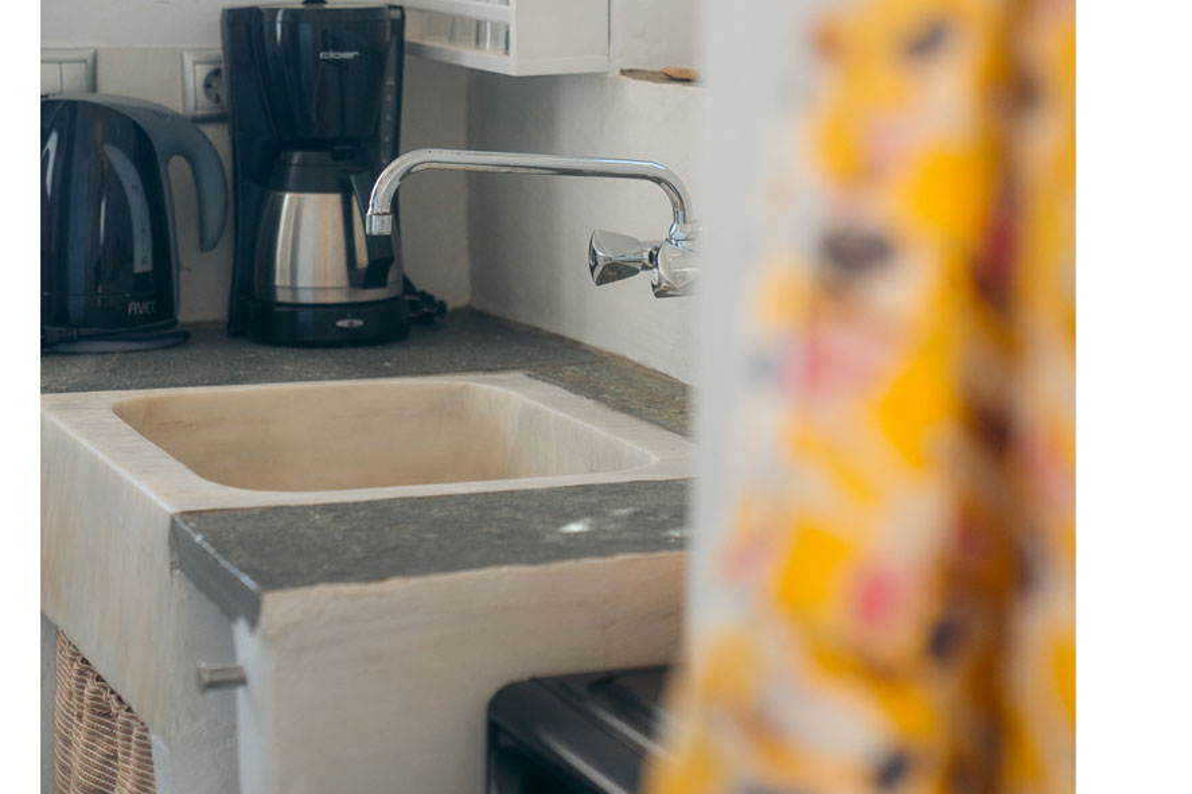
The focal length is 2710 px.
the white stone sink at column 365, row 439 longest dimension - 0.57 m
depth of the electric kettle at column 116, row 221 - 2.58 m
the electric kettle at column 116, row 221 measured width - 0.17 m
